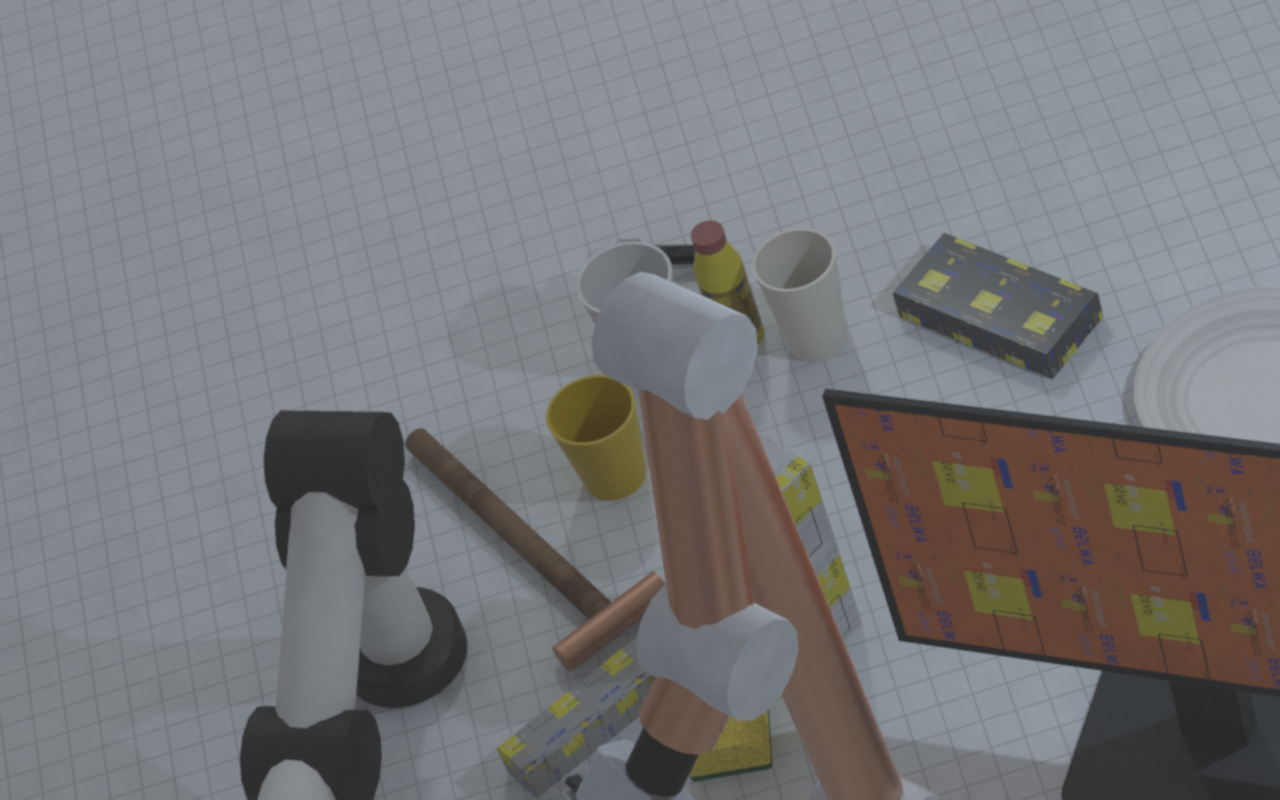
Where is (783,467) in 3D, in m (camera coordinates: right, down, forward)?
(0.116, 0.055, 3.246)

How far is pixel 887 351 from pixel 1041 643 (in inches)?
19.07

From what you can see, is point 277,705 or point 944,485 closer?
point 944,485

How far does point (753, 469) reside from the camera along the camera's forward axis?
2711 millimetres

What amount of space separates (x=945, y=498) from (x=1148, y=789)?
12.65 inches

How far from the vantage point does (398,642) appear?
3.429 metres

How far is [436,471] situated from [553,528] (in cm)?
12.8

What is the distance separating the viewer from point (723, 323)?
2.597 metres

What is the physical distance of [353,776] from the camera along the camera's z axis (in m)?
3.298

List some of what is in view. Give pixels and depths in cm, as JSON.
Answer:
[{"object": "box", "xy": [998, 305], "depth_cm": 355.5}, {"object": "bottle", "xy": [723, 273], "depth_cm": 356.3}]

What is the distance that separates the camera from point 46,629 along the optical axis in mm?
3619

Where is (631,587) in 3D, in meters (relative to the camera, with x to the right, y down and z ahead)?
(-0.007, 0.161, 3.457)

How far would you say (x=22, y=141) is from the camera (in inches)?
159.88

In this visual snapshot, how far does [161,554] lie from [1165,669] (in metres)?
0.982

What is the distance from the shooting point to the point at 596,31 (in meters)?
3.964

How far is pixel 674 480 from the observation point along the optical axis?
263.3cm

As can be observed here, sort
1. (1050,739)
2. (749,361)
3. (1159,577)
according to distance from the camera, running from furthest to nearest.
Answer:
(1050,739), (1159,577), (749,361)

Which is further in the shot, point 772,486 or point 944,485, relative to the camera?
point 944,485
